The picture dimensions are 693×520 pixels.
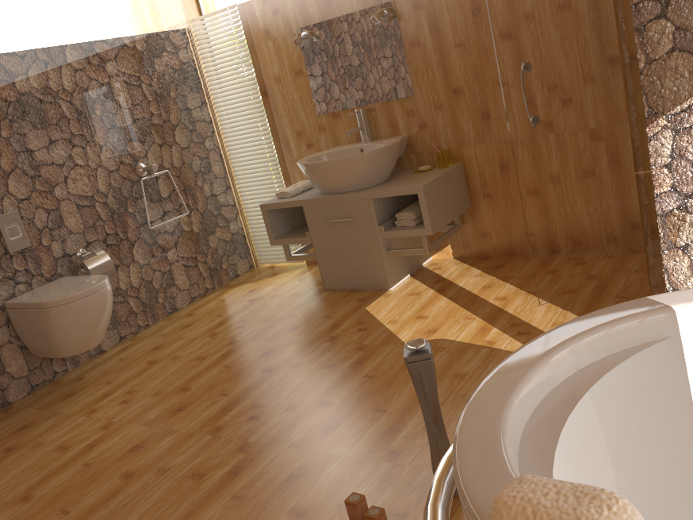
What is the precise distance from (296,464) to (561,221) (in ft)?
5.18

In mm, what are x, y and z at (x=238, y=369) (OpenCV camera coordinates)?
(-517, 524, 3367)

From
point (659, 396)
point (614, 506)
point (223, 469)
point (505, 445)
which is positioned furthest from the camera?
point (223, 469)

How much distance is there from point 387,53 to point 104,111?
1.69 m

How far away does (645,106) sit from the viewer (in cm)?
219

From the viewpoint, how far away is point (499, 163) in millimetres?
3857

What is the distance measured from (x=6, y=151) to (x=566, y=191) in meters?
2.81

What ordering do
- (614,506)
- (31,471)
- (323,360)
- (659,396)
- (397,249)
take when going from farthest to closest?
(397,249) → (323,360) → (31,471) → (659,396) → (614,506)

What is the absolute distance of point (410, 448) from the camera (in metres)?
2.34

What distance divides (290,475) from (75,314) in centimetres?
163

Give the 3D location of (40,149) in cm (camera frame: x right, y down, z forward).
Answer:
(-166, -60, 383)

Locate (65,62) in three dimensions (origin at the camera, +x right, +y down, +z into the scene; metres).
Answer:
(-1.57, -1.11, 3.97)

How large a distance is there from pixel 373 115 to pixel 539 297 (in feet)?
5.32

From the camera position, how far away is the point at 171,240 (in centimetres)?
453

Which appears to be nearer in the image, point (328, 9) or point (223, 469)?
point (223, 469)

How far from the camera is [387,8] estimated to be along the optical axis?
389 cm

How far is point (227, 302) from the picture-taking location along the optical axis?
4498mm

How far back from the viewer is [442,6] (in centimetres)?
373

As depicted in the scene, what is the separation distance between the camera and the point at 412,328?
333 cm

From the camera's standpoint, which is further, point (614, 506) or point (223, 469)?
point (223, 469)

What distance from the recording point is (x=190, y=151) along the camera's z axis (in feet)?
15.4

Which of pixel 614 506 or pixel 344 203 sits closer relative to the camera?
pixel 614 506

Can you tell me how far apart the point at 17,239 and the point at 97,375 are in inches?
32.3
